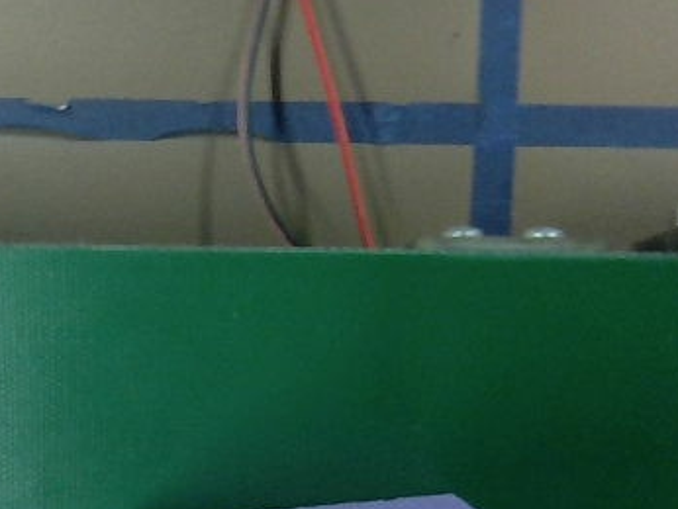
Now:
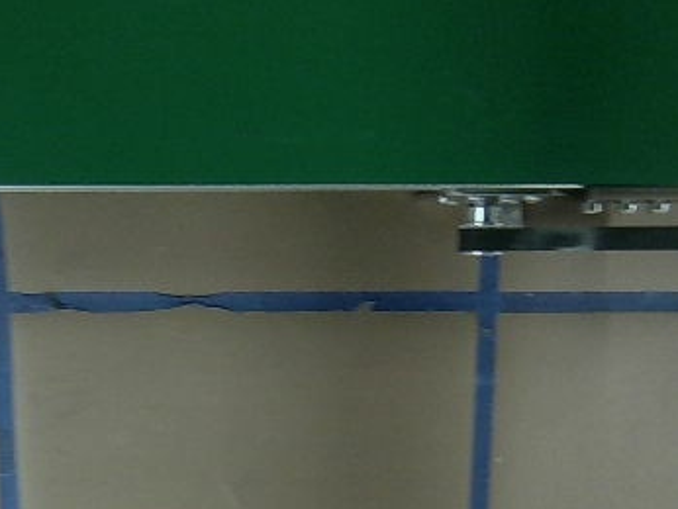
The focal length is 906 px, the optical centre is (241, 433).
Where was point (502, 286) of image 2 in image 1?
out of view
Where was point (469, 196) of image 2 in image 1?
out of view
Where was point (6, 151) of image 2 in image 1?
out of view
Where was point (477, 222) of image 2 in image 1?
out of view
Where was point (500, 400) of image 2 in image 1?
out of view
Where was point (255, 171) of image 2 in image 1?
out of view
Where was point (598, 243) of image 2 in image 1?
out of view
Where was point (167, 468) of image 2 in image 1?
out of view
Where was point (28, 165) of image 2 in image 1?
out of view
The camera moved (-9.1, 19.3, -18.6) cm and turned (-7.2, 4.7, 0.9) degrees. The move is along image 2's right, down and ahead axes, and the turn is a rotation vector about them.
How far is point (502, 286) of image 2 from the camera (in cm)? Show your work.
Match in image 1: out of view, so can't triangulate
Estimated depth ~ 44.8 cm
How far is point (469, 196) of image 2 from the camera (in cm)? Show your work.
Match in image 1: out of view, so can't triangulate
Estimated depth ~ 38.8 cm
